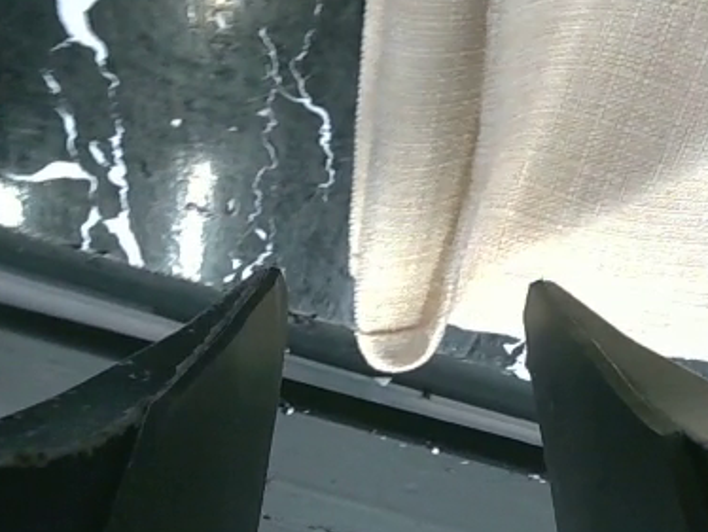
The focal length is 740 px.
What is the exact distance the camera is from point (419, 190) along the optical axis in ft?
0.53

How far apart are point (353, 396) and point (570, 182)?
111 mm

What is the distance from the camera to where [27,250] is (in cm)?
21.9

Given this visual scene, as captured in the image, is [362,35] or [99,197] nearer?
[362,35]

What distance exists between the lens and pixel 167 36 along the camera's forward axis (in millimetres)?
160

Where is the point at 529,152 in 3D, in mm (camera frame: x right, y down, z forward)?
(38, -25, 157)

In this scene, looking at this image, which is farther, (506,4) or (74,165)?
(74,165)

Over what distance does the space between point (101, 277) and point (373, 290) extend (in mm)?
88

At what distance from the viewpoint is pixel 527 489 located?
0.25 metres

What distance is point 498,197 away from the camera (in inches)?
6.54

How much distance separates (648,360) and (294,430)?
6.52 inches

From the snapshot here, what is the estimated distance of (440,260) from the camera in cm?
17.4

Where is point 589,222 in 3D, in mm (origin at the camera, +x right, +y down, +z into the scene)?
(54, -10, 168)

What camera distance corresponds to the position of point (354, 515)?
0.28 meters

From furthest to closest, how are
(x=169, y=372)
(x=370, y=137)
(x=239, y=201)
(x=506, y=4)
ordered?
1. (x=239, y=201)
2. (x=370, y=137)
3. (x=506, y=4)
4. (x=169, y=372)

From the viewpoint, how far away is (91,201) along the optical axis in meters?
0.20

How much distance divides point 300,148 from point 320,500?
0.488ft

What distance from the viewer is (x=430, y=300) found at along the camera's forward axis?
0.18m

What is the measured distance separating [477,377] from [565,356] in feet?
0.36

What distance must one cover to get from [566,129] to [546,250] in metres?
0.04

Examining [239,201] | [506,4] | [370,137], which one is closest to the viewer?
[506,4]

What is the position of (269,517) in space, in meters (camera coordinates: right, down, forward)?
(-0.031, 0.093, 0.285)

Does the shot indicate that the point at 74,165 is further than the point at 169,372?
Yes
